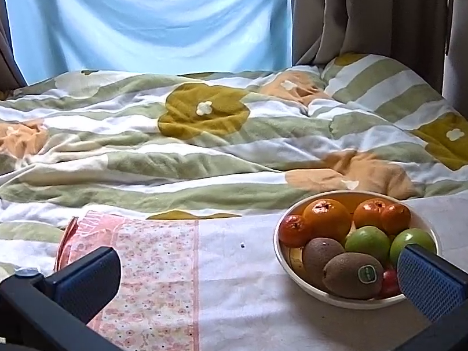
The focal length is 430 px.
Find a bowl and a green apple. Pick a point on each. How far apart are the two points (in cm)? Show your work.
Bowl: pixel (353, 198), depth ≈ 57.2 cm
Green apple: pixel (366, 240), depth ≈ 46.8 cm
Gap across the image ≈ 3.7 cm
Depth gap = 57.2 - 46.8 = 10.4 cm
Straight-line distance = √(gap across the image² + depth gap²) = √(3.7² + 10.4²) = 11.0 cm
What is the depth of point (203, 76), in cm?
149.7
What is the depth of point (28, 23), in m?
1.541
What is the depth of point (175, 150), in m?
1.054
